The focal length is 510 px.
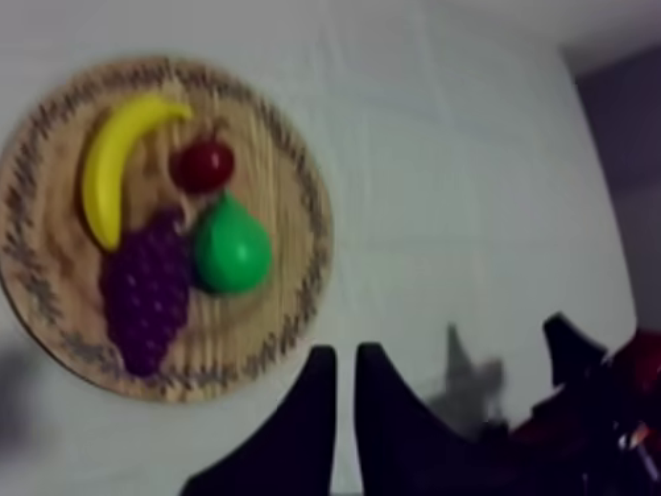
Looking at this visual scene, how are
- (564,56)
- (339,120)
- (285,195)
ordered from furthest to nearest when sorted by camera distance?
(564,56) → (339,120) → (285,195)

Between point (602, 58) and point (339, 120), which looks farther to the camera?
point (602, 58)

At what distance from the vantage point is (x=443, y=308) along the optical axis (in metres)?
0.629

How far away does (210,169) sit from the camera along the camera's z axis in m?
0.428

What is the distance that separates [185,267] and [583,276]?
30.90 inches

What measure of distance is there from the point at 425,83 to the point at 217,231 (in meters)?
0.445

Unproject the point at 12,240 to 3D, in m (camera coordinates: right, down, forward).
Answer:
(-0.248, -0.006, 0.342)

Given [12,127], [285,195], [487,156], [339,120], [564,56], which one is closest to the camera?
[12,127]

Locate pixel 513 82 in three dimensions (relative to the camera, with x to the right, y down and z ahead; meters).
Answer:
(0.347, -0.315, 0.889)

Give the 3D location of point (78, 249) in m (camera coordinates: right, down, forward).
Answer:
(-0.206, 0.001, 0.382)

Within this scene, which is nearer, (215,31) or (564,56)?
(215,31)

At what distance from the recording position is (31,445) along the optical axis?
325 mm

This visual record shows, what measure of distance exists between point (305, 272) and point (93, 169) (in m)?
0.226

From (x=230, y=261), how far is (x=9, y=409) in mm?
218

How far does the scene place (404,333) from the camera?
57.9 centimetres

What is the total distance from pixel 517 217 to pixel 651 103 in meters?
0.813

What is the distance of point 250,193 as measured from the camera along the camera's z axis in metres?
0.491

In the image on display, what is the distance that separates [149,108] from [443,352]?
17.24 inches

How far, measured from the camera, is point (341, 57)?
616mm

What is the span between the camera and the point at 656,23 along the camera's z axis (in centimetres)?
98.7

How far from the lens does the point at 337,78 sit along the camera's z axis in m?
0.604

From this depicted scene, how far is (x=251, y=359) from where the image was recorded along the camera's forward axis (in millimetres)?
446

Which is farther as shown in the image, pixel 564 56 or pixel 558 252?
pixel 564 56
